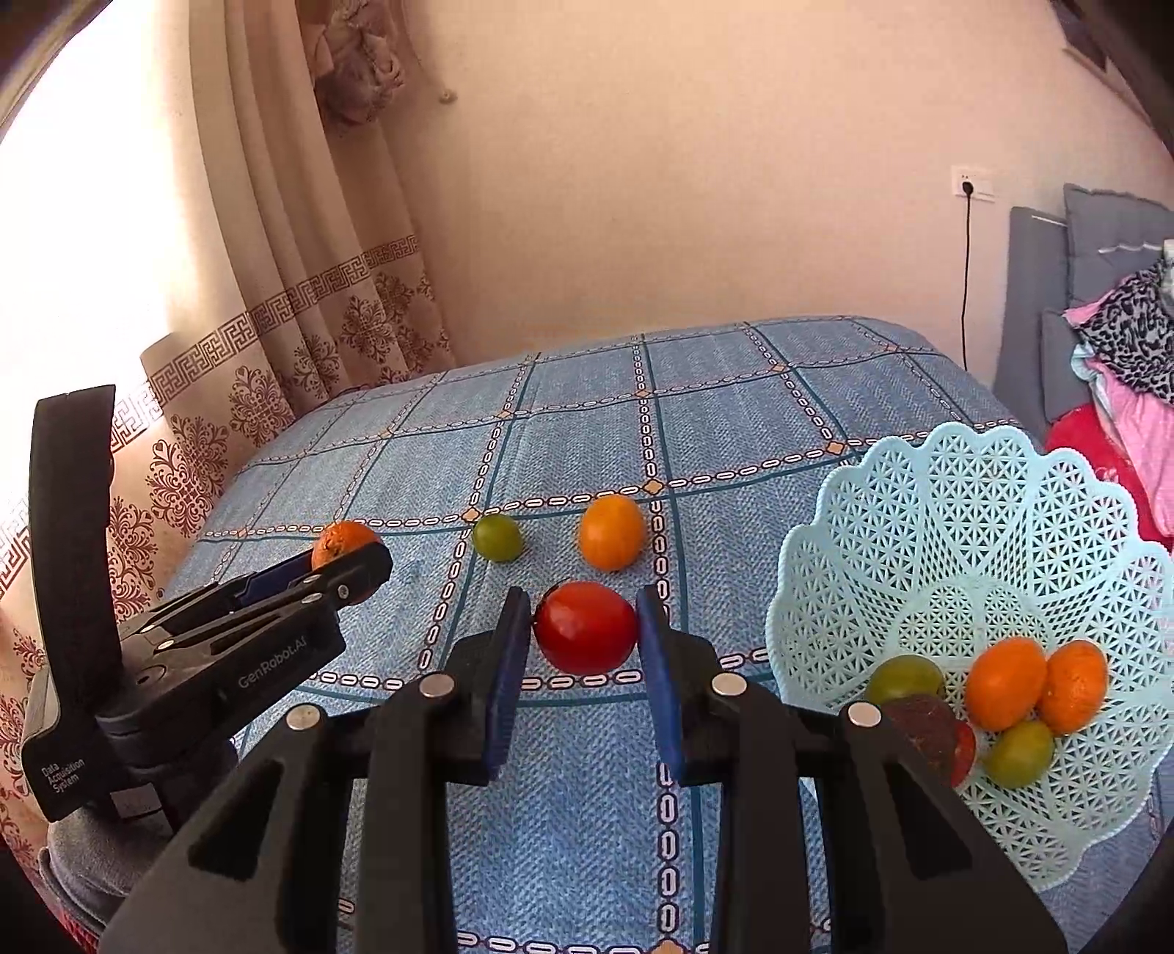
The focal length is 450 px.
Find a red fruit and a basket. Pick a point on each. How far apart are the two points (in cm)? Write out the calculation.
Red fruit: at (585, 627), depth ≈ 10.9 cm
Basket: at (943, 548), depth ≈ 17.8 cm
Offset in the image plane ≈ 18.7 cm
Depth offset = 17.8 - 10.9 = 6.9 cm
Straight-line distance = sqrt(offset in the image plane^2 + depth offset^2) = sqrt(18.7^2 + 6.9^2) = 19.9 cm
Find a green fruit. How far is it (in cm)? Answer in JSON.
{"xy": [899, 677], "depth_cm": 12.7}
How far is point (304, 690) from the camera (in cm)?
21.1
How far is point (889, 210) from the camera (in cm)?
80.3
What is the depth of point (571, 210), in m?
0.942
